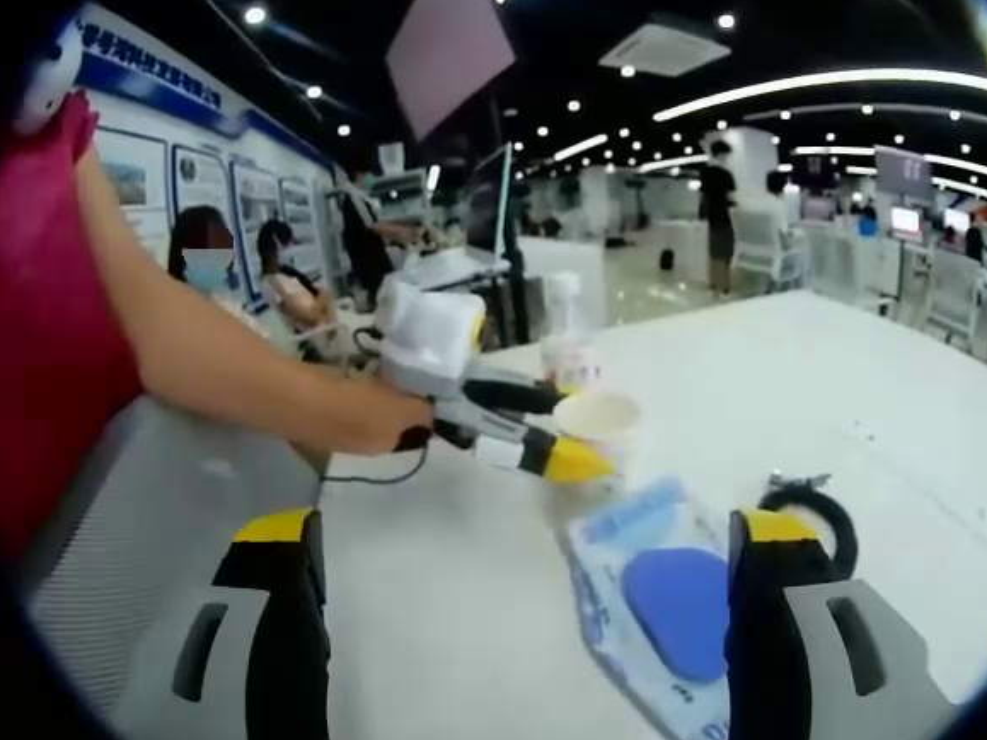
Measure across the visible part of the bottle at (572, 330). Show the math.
Real size ≈ 4.3 cm
Edges: (545, 335), (589, 328)
Size in the image = √((589 − 545)² + (335 − 328)²) = 45 px
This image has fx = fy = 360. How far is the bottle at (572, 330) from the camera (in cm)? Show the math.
Distance from the camera = focal length × real size ÷ size in the image = 360 × 4.3 ÷ 45 = 34.4 cm
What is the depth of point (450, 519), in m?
0.30
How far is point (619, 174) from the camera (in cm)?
473.2
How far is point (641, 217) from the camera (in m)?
4.91
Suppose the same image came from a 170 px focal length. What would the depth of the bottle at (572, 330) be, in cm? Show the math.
Distance from the camera = focal length × real size ÷ size in the image = 170 × 4.3 ÷ 45 = 16.2 cm
